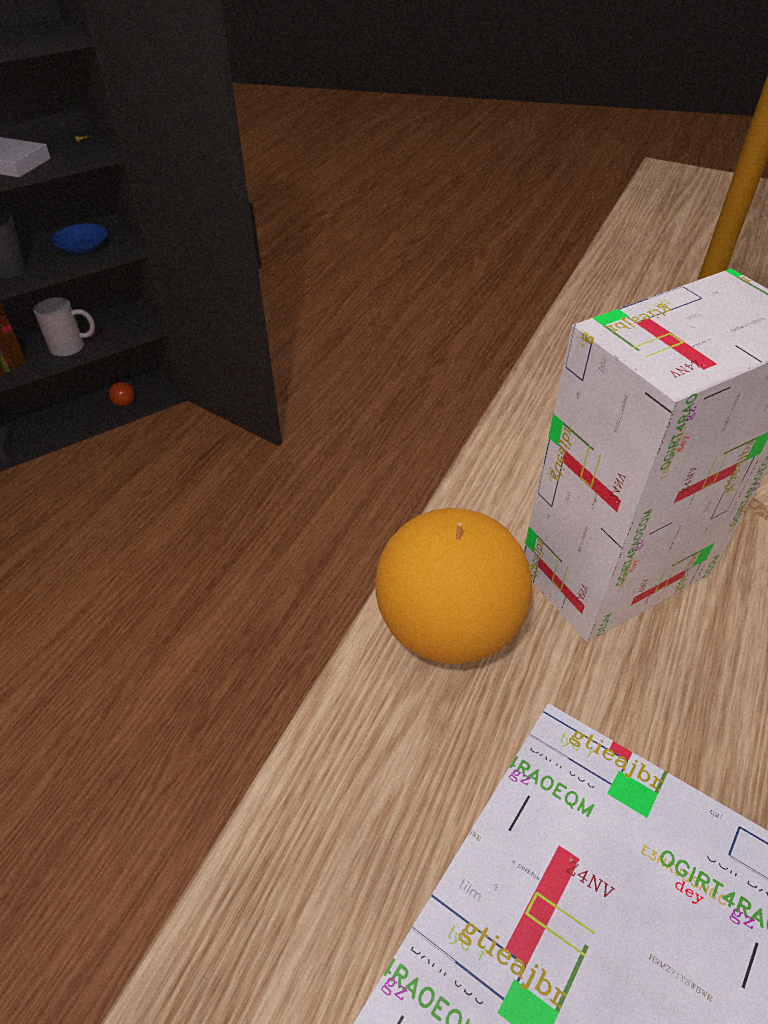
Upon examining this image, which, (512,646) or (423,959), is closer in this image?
(423,959)

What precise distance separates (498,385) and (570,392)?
4.930 feet

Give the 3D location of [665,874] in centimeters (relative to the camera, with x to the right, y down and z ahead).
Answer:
(12.5, 16.1, 32.3)

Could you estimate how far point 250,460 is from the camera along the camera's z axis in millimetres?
1619

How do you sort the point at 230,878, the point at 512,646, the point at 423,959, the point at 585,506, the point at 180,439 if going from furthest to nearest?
the point at 180,439, the point at 512,646, the point at 585,506, the point at 230,878, the point at 423,959

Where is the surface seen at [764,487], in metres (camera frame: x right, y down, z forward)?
(0.248, -0.016, 0.474)

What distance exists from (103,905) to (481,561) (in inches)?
37.16

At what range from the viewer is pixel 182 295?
1506 mm

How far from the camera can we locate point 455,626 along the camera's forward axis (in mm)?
348

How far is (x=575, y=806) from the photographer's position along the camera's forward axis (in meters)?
0.344

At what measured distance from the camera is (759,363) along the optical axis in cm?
29.6

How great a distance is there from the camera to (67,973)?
952mm

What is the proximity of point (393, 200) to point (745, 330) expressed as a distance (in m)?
2.416

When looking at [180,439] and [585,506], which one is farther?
[180,439]

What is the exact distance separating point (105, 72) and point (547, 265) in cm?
136.8

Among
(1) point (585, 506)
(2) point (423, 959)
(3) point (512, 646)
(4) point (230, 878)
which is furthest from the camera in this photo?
(3) point (512, 646)

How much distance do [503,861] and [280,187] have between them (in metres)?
2.642

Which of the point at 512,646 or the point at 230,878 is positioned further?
the point at 512,646

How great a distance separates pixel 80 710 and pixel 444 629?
41.18 inches

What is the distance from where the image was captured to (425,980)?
29.6 centimetres

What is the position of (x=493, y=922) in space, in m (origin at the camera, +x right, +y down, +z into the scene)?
(0.047, 0.175, 0.310)

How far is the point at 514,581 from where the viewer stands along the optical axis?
35.6 centimetres

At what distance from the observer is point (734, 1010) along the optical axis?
289 mm
